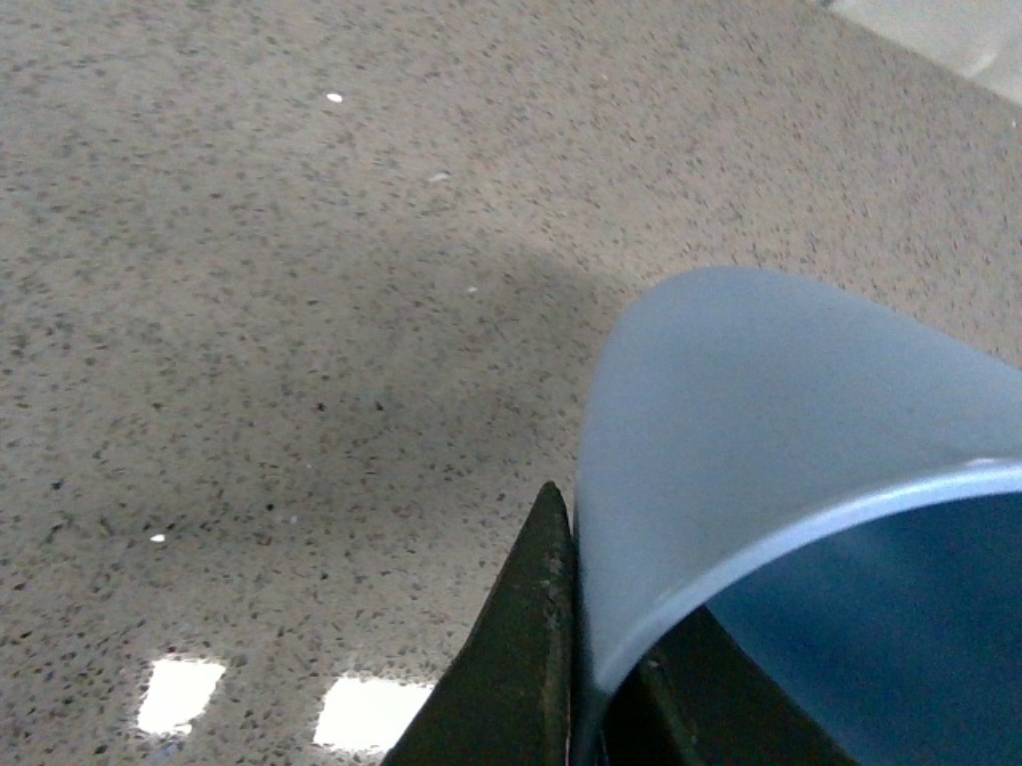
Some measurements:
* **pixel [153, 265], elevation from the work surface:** 0.0cm.
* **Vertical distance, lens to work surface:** 20.9cm.
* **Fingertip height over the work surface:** 11.5cm.
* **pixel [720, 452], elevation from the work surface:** 14.7cm.
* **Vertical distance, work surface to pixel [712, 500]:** 15.1cm.
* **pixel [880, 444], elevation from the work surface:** 16.1cm.
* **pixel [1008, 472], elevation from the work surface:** 16.9cm.
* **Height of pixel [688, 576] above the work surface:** 15.4cm.
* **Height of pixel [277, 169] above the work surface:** 0.0cm.
